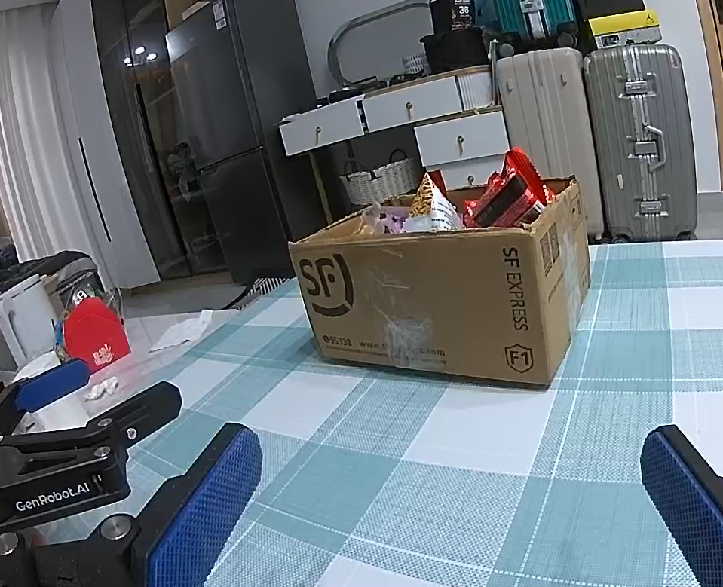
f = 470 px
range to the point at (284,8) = 7.4 feet.
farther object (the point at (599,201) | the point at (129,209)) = The point at (129,209).
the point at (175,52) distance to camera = 7.4 feet.
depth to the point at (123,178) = 9.9 feet.
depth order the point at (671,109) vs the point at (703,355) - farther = The point at (671,109).
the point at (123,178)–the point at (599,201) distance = 10.1 feet.
